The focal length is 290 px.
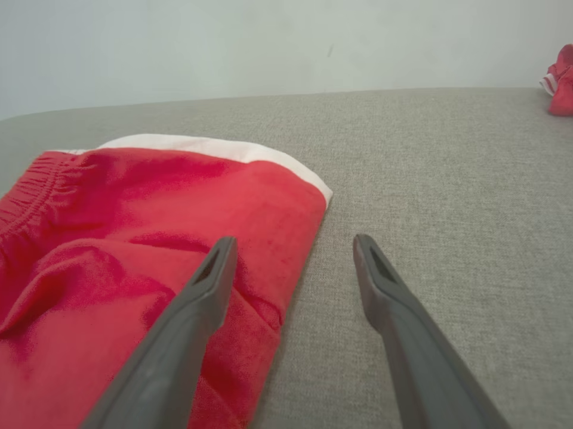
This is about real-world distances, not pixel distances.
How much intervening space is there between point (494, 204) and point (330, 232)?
98 millimetres

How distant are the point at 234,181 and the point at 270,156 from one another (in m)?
0.029

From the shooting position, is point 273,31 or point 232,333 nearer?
point 232,333

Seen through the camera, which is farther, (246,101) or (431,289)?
(246,101)

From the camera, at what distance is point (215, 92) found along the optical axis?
0.545m

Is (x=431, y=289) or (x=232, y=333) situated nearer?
(x=232, y=333)

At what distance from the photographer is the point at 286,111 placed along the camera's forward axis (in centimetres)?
31.0

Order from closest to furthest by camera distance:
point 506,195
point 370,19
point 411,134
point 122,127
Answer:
point 506,195, point 411,134, point 122,127, point 370,19

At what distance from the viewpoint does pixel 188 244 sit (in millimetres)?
128

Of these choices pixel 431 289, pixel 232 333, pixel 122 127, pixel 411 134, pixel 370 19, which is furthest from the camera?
pixel 370 19

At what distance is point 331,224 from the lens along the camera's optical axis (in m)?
0.173

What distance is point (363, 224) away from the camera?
169mm

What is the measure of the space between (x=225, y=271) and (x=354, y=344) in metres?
0.067

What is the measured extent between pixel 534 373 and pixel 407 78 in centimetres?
46.1

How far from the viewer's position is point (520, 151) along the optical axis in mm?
198

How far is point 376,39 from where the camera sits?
0.439 meters

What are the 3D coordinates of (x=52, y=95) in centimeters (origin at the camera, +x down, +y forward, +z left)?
(-23.7, 61.7, 46.7)

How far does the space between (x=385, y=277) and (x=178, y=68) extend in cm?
56.2

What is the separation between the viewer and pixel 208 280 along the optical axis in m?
0.087

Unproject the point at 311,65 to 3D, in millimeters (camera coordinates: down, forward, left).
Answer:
(-237, 482, -40)

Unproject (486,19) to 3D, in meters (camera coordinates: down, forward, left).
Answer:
(-0.265, 0.390, -0.271)

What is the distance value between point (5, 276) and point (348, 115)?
0.267 meters

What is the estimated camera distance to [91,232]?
0.154 metres
